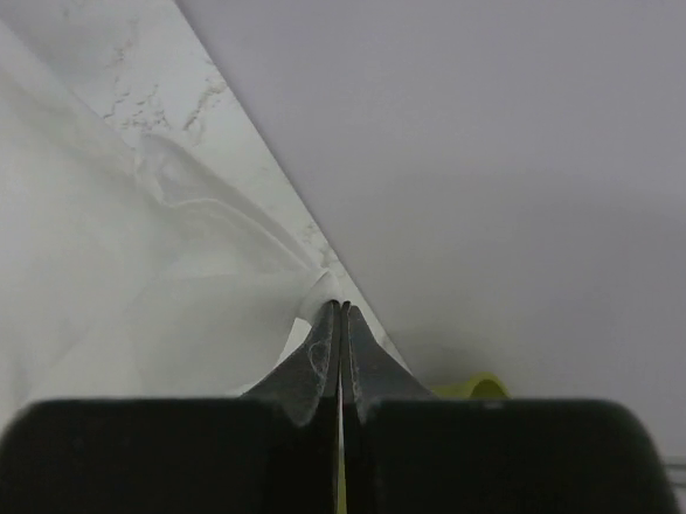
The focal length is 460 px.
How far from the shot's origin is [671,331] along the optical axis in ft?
1.599

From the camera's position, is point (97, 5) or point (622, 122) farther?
point (97, 5)

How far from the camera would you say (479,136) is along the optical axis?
0.475m

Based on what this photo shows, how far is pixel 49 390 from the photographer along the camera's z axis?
1.092 feet

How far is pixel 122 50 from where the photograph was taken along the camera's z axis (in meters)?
0.488

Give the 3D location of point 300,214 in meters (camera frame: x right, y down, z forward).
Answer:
(-0.057, -0.058, 0.625)

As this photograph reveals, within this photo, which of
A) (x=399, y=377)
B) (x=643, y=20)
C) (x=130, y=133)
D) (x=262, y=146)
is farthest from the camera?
(x=262, y=146)

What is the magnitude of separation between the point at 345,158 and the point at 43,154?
318 mm

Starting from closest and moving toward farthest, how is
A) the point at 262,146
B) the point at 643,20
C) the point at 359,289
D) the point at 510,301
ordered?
the point at 643,20 → the point at 510,301 → the point at 262,146 → the point at 359,289

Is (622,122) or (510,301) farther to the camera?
(510,301)

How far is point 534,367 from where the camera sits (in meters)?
0.601

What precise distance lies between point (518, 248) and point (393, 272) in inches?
6.83

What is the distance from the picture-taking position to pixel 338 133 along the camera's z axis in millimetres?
554

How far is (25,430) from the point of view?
3.4 cm

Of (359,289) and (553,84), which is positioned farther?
(359,289)

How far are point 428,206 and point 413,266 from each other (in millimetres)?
96

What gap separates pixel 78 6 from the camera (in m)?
0.464

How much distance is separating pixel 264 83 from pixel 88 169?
23.9cm

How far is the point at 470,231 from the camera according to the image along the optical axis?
0.540 m

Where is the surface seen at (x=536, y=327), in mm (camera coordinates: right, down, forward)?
(242, 88, 566)

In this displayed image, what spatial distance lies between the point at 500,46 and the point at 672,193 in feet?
0.692

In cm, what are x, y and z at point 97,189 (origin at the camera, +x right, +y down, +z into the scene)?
(-23.2, -6.4, 42.9)

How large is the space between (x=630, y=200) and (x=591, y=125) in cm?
8.5
